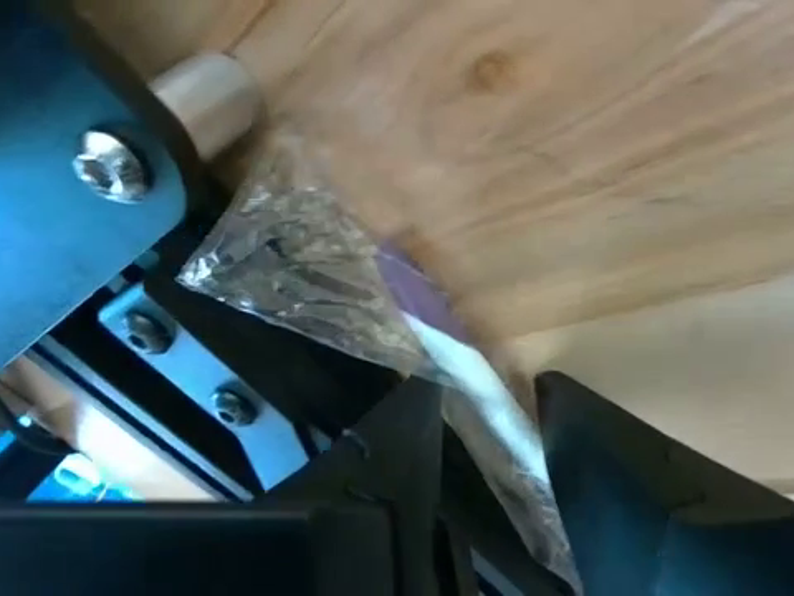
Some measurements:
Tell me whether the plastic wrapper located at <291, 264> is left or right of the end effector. left
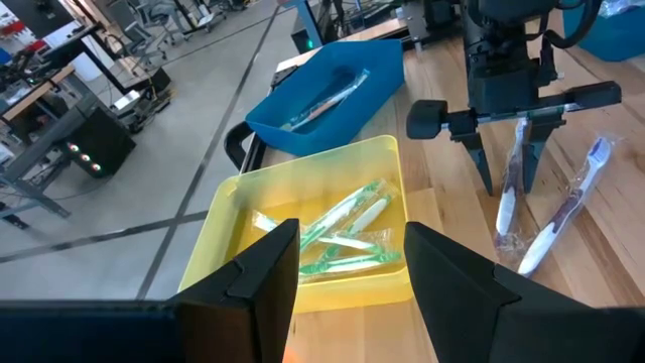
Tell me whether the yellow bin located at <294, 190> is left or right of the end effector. left
